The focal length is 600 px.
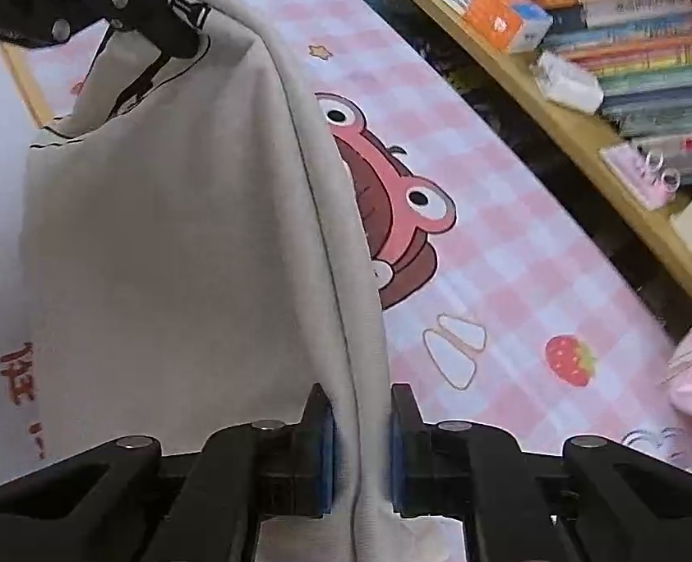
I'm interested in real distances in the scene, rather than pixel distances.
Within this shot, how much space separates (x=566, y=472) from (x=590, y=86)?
0.474m

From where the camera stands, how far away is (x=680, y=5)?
1.393 ft

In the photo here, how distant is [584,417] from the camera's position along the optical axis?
0.348 metres

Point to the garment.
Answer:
(180, 240)

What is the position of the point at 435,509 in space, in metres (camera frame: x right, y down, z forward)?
(0.014, 0.037, 0.095)

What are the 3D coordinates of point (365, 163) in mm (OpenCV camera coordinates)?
(13, -80, 411)

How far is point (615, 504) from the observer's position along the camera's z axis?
0.068 m

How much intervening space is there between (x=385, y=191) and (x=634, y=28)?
28.5cm

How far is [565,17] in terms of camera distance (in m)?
0.509

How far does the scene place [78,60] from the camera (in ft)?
1.209

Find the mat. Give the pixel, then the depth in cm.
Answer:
(500,281), 39.1 cm

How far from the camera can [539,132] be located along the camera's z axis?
520 millimetres

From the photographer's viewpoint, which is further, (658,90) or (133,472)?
(658,90)

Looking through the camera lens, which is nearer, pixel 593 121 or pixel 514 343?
pixel 514 343

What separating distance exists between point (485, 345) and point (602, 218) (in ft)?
0.712

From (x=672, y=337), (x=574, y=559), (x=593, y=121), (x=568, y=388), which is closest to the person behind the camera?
(x=574, y=559)

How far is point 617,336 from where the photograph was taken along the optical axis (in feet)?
1.318

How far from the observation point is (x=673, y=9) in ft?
1.411

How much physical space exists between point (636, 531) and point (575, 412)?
12.13 inches
